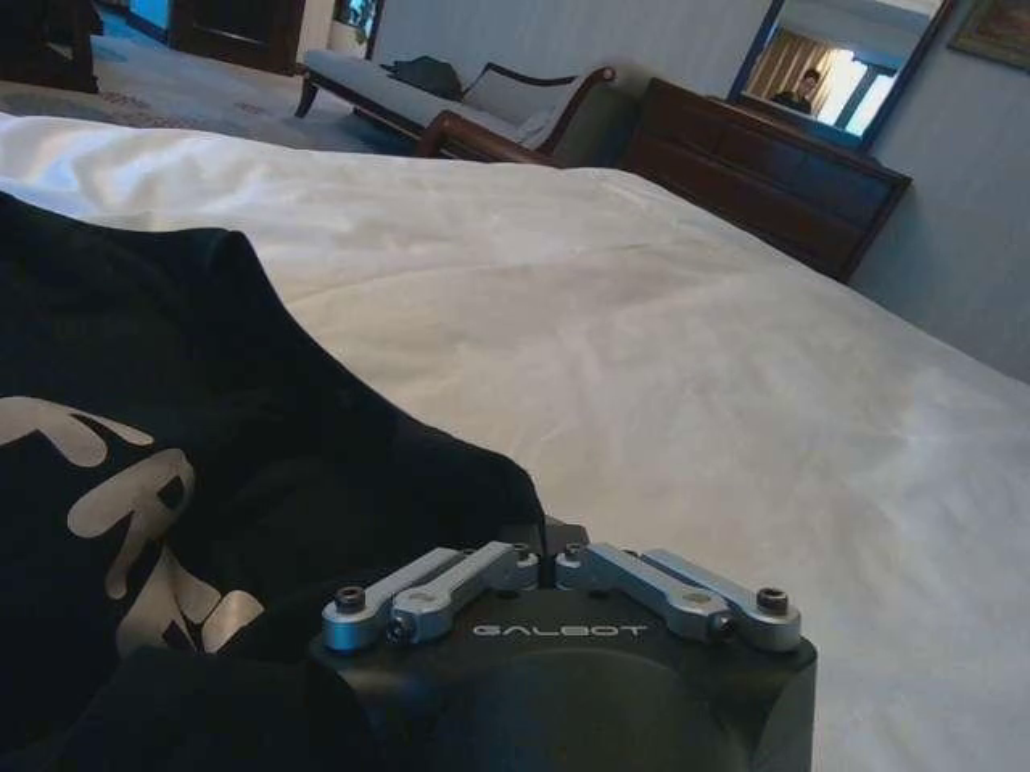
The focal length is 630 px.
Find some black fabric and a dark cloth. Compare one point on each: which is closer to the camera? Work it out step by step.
Black fabric: at (427, 73), depth ≈ 348.0 cm
Dark cloth: at (789, 97), depth ≈ 286.5 cm
Compare the depths: 286.5 < 348.0
Closer: dark cloth
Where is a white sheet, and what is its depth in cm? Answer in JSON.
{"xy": [702, 401], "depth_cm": 51.0}
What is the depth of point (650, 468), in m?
0.403
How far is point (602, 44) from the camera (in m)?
3.267
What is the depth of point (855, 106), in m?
2.743
